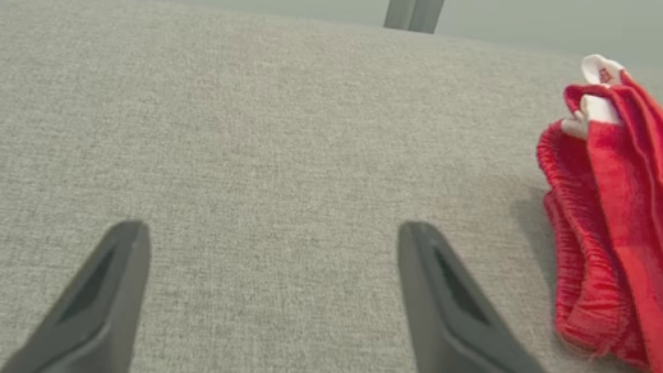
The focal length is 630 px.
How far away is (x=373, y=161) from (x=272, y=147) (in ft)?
0.16

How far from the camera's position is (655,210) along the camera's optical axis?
21.5 centimetres

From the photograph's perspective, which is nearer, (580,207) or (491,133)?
(580,207)

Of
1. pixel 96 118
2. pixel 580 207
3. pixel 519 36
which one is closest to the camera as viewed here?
pixel 580 207

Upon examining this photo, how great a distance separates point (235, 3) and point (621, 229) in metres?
0.62

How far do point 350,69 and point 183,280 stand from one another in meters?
0.20

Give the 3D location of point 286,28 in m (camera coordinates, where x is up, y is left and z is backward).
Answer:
(0.108, 0.031, -0.428)

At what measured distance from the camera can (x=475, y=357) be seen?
3.14 inches

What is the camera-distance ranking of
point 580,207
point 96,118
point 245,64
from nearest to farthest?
point 580,207 < point 96,118 < point 245,64

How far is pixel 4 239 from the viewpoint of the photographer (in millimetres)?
213

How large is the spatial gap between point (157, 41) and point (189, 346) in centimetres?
22.9

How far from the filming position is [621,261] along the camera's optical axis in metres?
0.22

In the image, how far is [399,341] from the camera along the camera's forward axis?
0.709 ft

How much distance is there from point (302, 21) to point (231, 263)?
0.887 ft

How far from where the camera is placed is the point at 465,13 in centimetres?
81.5

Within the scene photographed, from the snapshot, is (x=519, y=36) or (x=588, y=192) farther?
(x=519, y=36)

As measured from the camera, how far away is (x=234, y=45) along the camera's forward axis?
0.38 m

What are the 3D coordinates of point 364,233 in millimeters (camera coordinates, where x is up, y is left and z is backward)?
(-19, -13, -255)

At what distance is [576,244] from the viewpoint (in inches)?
9.80

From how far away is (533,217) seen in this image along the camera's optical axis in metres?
0.29

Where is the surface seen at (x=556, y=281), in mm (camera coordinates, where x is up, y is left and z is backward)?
(-37, -87, -255)

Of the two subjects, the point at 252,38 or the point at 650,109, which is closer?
the point at 650,109

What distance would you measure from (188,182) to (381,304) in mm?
95
